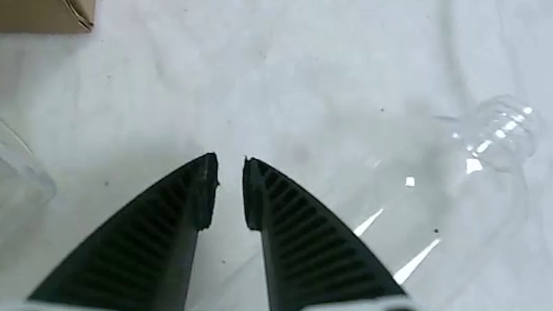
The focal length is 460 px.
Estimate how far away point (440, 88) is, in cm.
21.0
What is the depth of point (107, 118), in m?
0.190
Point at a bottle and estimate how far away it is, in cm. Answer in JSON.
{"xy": [437, 207], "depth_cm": 19.3}
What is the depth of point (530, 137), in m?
0.205
